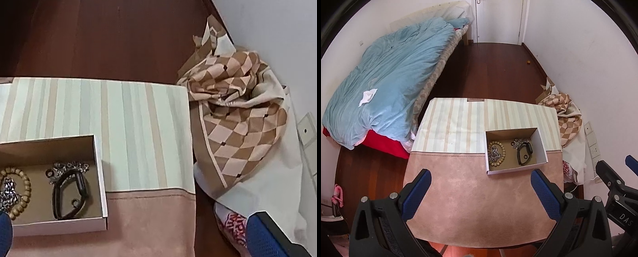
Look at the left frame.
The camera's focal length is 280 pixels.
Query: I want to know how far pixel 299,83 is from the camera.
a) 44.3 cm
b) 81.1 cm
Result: b
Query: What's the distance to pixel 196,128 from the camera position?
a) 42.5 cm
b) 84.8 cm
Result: b
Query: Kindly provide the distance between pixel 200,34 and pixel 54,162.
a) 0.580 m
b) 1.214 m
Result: b
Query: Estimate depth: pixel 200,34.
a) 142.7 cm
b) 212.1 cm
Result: a
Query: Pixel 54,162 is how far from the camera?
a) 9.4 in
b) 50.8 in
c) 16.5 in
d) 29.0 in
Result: c
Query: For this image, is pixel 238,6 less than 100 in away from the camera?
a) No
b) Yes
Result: b
